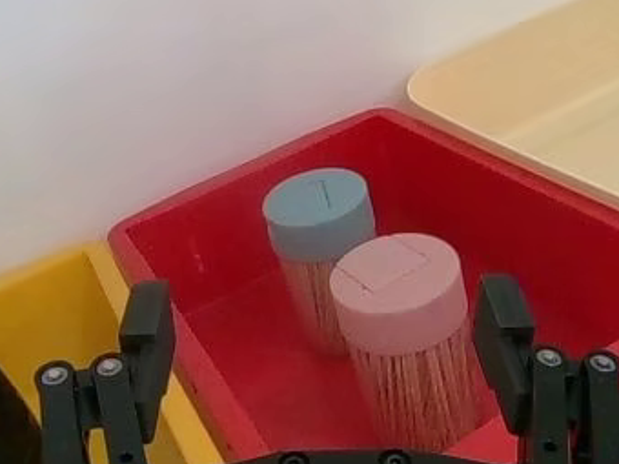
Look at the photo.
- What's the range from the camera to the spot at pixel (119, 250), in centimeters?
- 38.2 centimeters
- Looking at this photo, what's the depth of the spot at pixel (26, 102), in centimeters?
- 36.7 centimeters
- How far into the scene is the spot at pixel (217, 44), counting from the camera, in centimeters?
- 40.7 centimeters
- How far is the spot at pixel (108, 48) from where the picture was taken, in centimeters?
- 37.8 centimeters
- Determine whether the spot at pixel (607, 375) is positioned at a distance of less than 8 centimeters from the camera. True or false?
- false
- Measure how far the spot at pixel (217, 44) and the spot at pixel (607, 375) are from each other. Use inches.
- 12.4 inches
